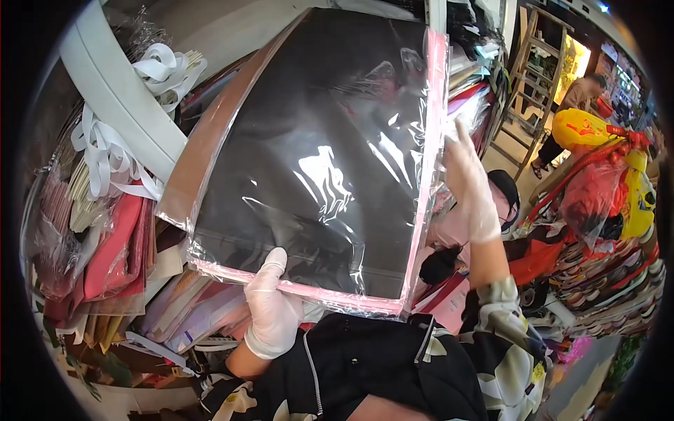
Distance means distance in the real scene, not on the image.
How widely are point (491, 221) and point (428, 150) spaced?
157 mm

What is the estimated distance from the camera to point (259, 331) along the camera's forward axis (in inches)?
8.63

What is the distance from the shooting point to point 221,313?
470mm

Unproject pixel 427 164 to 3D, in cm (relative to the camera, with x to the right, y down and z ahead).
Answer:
(12.2, -6.7, 29.5)

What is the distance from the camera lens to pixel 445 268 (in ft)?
3.946

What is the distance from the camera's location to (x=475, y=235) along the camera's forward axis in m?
0.317

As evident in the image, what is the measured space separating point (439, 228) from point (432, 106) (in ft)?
3.067

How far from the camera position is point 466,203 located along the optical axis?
31.2cm

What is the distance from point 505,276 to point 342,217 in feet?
1.023

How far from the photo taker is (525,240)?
804 millimetres

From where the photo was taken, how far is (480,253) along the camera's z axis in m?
0.316

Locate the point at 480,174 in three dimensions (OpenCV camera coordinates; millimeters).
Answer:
(205, -55, 275)

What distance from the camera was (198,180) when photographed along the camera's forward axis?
0.771 ft

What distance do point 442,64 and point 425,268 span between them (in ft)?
3.557

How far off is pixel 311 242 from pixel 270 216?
0.057 m

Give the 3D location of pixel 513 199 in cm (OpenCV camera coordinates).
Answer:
(95.2, -6.4, 94.0)

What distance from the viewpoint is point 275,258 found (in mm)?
225

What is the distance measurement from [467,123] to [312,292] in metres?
0.795
